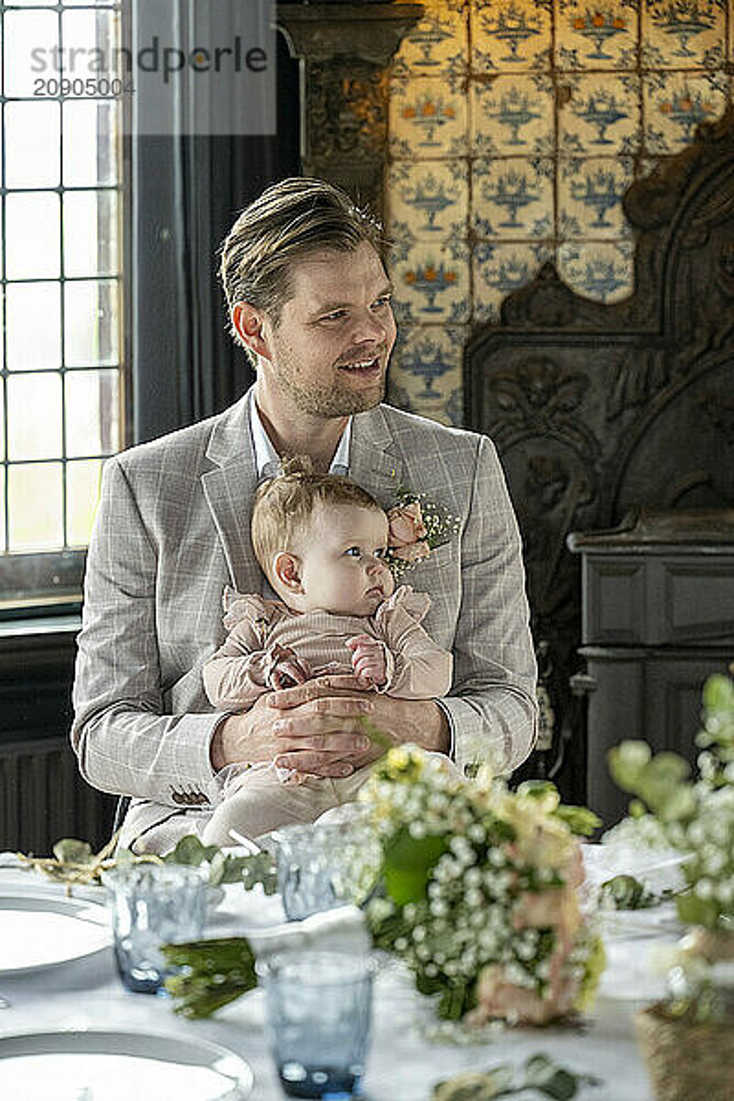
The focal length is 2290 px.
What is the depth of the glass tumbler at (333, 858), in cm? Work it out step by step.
Opposite edges: (277, 876), (380, 846)
Actual size ≈ 7.6 cm
Size in the image = √((380 − 277)² + (876 − 846)²) = 107 px
Depth = focal length × actual size ÷ size in the image = 2290 × 7.6 ÷ 107 = 162.7 cm
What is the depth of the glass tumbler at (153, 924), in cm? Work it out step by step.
Opposite edges: (156, 863), (156, 994)
Actual size ≈ 8.9 cm
Size in the image = 994 − 863 = 131 px
Depth = focal length × actual size ÷ size in the image = 2290 × 8.9 ÷ 131 = 155.6 cm
